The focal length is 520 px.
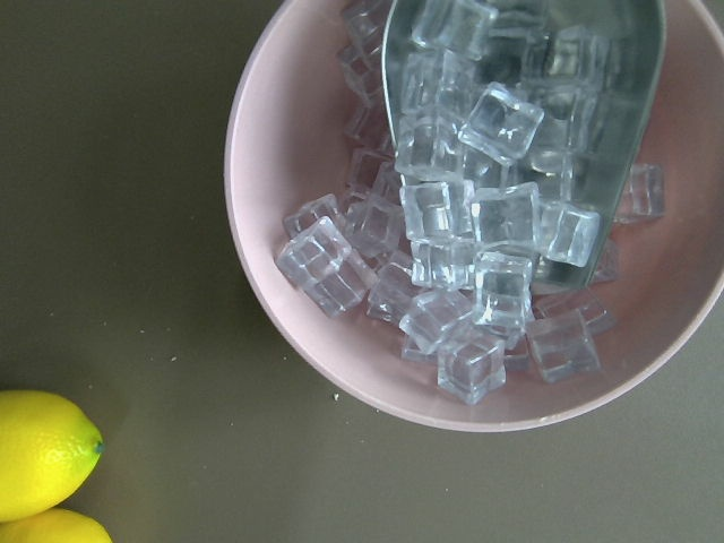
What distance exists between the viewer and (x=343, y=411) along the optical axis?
1.026 ft

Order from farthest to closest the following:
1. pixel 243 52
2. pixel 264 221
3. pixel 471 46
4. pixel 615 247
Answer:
pixel 243 52 → pixel 615 247 → pixel 264 221 → pixel 471 46

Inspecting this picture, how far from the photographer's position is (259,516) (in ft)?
1.05

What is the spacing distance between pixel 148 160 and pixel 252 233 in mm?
129

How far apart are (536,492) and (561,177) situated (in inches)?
7.79

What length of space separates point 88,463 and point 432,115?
0.26 metres

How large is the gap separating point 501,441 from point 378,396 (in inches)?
5.17

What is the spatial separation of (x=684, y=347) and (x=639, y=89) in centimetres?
17.3

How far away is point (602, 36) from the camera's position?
204 millimetres

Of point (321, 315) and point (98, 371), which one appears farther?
point (98, 371)

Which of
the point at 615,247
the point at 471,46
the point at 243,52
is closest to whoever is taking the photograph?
the point at 471,46

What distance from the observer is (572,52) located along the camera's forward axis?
0.21 meters

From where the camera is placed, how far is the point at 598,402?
206mm

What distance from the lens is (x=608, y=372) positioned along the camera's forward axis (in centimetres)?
21.6

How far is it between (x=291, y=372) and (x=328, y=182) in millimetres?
116

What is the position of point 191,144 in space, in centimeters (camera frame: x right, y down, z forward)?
(-10.0, -7.4, 30.6)

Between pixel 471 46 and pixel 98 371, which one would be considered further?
pixel 98 371

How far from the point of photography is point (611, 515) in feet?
1.01

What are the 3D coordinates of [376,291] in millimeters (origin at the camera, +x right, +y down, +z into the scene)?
(6, 10, 251)

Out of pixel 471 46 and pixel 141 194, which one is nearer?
pixel 471 46

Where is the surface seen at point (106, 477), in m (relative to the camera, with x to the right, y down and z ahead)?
(-0.158, 0.129, 0.322)

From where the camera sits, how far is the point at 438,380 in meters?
0.24

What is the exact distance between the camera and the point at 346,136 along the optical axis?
0.28 metres
